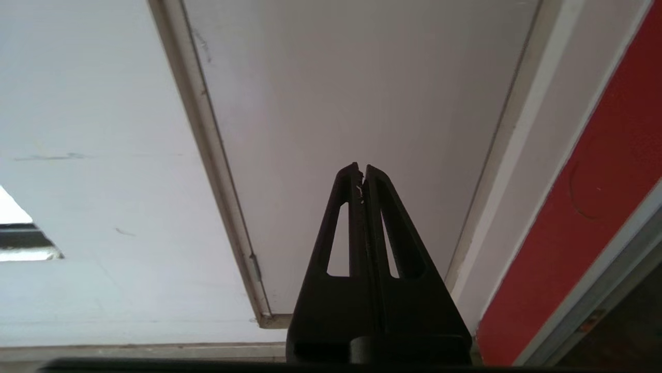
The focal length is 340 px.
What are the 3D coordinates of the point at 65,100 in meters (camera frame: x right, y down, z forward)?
(-0.420, -0.140, 0.531)

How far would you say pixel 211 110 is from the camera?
0.577m

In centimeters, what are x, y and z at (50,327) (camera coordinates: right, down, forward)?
(-84.1, 41.7, 100.5)

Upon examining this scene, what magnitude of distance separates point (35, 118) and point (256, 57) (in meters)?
0.382

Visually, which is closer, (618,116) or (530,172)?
(618,116)

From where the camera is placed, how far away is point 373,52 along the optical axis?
1.702ft

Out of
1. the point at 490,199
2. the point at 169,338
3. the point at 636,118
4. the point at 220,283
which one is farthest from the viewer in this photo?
the point at 169,338

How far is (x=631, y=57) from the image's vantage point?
471 millimetres

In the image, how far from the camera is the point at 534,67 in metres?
0.534

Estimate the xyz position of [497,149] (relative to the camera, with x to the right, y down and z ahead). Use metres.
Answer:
(0.318, -0.075, 0.638)

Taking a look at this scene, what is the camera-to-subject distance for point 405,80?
0.549m

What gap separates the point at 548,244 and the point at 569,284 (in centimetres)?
8.4

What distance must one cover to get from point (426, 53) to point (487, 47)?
94 mm

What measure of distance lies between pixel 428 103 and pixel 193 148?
0.417m

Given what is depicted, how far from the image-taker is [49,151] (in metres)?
0.593

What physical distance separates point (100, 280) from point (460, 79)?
0.944 m

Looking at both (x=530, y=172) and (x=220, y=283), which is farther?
(x=220, y=283)

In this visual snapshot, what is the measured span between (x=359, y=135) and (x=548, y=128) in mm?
321

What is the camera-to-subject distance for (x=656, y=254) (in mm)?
494

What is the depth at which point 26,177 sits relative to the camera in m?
0.632

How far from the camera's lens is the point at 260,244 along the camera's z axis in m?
0.808

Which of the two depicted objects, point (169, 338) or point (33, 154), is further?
point (169, 338)

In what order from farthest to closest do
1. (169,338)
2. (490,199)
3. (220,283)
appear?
(169,338)
(220,283)
(490,199)
